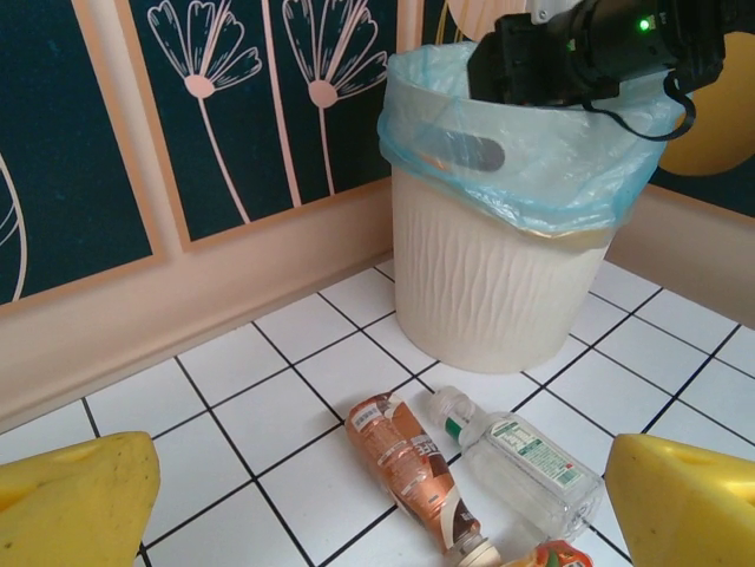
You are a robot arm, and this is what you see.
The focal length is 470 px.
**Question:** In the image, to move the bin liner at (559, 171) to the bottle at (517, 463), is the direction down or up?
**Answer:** down

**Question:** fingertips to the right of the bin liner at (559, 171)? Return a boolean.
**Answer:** false

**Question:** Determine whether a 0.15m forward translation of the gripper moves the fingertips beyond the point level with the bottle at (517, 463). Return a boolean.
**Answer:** false

